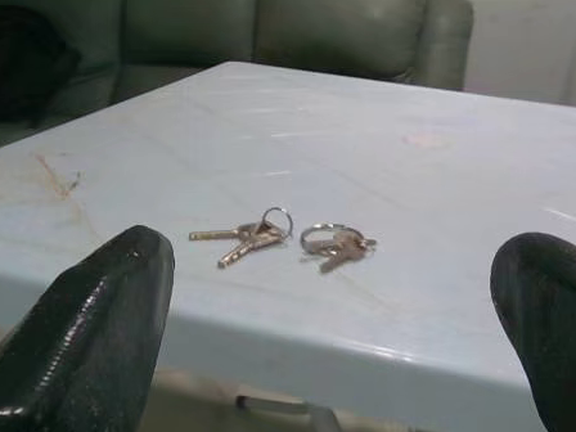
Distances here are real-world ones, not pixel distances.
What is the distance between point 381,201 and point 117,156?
24.3cm

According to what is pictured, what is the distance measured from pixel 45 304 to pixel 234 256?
0.833 feet

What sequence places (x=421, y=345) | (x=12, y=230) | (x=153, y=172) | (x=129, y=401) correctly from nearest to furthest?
1. (x=129, y=401)
2. (x=421, y=345)
3. (x=12, y=230)
4. (x=153, y=172)

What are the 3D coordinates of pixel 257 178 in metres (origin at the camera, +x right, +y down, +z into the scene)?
(-0.026, -0.032, 0.451)

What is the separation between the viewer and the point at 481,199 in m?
0.436

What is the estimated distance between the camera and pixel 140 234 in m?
0.094

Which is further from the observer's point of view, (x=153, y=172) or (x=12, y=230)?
(x=153, y=172)

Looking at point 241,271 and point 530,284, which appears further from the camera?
point 241,271

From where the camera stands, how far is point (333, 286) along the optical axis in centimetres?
30.0

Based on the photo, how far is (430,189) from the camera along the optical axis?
0.451 m

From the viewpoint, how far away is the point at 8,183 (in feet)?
1.334

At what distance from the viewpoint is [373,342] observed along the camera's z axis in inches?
10.03

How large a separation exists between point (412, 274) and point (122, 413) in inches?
10.21

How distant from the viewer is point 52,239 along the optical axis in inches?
13.01

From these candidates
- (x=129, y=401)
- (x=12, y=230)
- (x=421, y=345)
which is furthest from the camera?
(x=12, y=230)

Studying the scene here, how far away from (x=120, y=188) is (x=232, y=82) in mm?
454

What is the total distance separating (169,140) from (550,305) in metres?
0.488

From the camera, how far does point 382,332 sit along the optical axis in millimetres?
263

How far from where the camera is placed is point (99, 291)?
0.072 meters

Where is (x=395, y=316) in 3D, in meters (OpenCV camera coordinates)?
(0.057, 0.054, 0.276)

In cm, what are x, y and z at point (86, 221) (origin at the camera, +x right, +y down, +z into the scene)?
(-13.7, 0.4, 35.5)

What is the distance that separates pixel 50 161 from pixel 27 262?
178 mm
